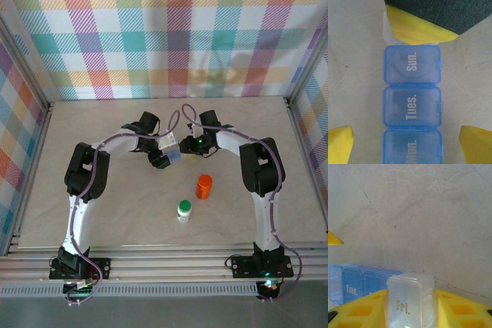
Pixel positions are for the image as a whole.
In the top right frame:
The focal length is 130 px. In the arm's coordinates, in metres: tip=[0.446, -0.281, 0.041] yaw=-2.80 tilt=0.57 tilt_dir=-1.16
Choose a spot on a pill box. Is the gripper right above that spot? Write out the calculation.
Pill box: pixel (411, 102)
Spot straight below the gripper: (406, 133)
Error right in the image ≈ 0.003 m
Error up in the image ≈ 0.021 m
Image right, in the arm's axes = (cos(yaw), sin(yaw)) = (cos(-2.80), sin(-2.80)) = (-0.942, -0.335)
Image up, in the arm's axes = (-sin(yaw), cos(yaw)) = (0.335, -0.942)
Move = error right × image right + error up × image up = 0.003 × (-0.942, -0.335) + 0.021 × (0.335, -0.942) = (0.004, -0.021) m
Goal = tip + move = (0.446, -0.281) + (0.004, -0.021) = (0.450, -0.302) m
Distance to move = √(0.004² + (-0.021)²) = 0.021 m
Lined up (within 0.02 m)? 0.021 ≥ 0.02, so no
